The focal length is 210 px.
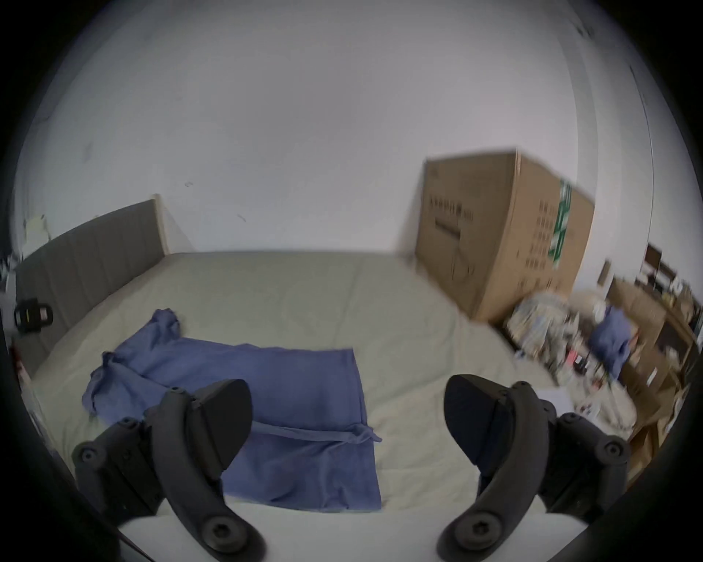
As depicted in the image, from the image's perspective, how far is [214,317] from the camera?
51.3cm

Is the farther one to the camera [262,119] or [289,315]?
[262,119]

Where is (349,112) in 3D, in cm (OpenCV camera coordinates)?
(-0.9, -78.2, 75.6)

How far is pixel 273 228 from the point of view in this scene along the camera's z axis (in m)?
1.003

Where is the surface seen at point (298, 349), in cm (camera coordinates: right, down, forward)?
(-11.5, 14.8, 42.7)

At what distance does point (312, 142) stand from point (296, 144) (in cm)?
7.3

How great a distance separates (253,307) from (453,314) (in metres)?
0.575

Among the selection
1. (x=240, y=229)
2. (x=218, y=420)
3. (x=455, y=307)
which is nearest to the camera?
(x=218, y=420)

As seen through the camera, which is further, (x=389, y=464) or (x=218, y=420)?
(x=389, y=464)

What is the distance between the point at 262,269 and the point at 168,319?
1.424 ft

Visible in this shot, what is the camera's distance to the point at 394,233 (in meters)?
1.064

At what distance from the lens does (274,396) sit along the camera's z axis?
323mm

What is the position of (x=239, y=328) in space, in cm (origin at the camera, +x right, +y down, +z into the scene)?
(-28.9, 12.2, 48.0)

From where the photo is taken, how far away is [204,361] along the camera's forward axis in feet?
1.203

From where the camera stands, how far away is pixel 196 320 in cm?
49.7

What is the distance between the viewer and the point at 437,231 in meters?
0.776

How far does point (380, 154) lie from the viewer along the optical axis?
0.867m

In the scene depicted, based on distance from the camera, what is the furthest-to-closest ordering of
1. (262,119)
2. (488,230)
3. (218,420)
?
1. (262,119)
2. (488,230)
3. (218,420)

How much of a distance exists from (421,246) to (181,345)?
0.992 m

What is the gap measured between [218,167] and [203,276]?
1.847 feet

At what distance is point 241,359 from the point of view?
0.389 m

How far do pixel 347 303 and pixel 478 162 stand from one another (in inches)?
22.21

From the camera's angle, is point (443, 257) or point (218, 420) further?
point (443, 257)
